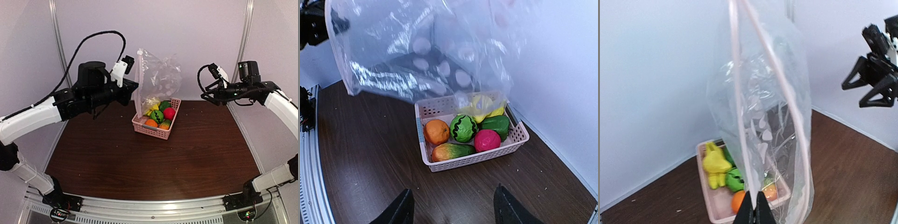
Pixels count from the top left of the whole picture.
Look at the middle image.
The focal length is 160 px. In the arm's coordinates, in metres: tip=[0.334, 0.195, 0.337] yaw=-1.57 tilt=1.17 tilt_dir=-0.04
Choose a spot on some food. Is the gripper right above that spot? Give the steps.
Food: at (463, 128)
Where the gripper would land: (442, 221)
Offset right in the picture ~ 0.052 m
Offset up in the picture ~ 0.232 m
Picture right, in the arm's axes = (cos(yaw), sin(yaw)) = (cos(-1.57), sin(-1.57)) = (0.001, -1.000)
Picture up, in the arm's axes = (-sin(yaw), cos(yaw)) = (1.000, 0.001)
Move = offset right * picture right + offset up * picture up = 0.052 * (0.001, -1.000) + 0.232 * (1.000, 0.001) = (0.232, -0.052) m
Goal = tip + move = (0.334, 0.195) + (0.232, -0.052) = (0.566, 0.143) m
Distance to move = sqrt(0.232**2 + (-0.052)**2) = 0.238 m
Lined up (within 0.02 m)? 0.238 >= 0.02, so no
